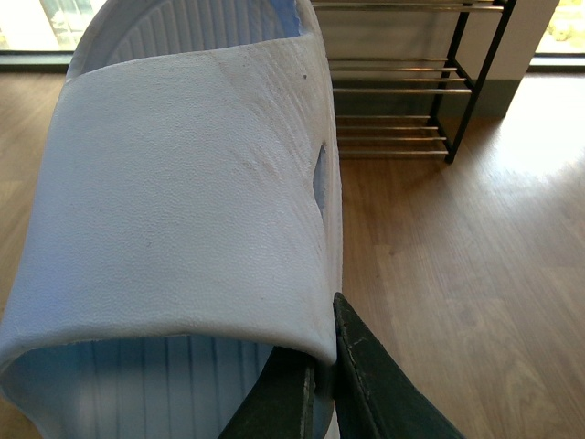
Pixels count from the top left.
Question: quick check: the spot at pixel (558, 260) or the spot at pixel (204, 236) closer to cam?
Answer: the spot at pixel (204, 236)

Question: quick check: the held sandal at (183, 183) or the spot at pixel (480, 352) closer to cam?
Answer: the held sandal at (183, 183)

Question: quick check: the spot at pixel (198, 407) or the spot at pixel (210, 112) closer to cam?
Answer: the spot at pixel (210, 112)

